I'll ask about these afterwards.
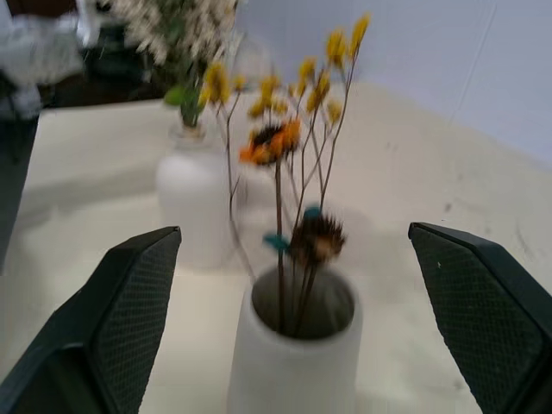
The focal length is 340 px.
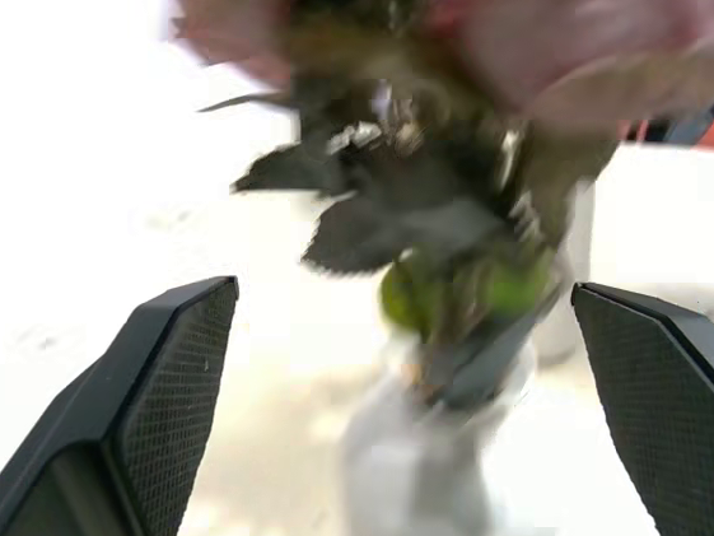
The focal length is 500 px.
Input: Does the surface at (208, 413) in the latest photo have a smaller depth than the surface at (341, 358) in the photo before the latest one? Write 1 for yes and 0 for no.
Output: 1
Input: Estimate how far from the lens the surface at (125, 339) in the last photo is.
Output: Around 7.1 cm.
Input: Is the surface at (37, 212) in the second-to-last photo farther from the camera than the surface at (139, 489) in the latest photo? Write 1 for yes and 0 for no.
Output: 1
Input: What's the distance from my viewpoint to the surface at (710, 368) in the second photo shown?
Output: Around 6.4 cm.
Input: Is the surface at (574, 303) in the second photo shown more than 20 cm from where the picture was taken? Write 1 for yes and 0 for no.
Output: 0
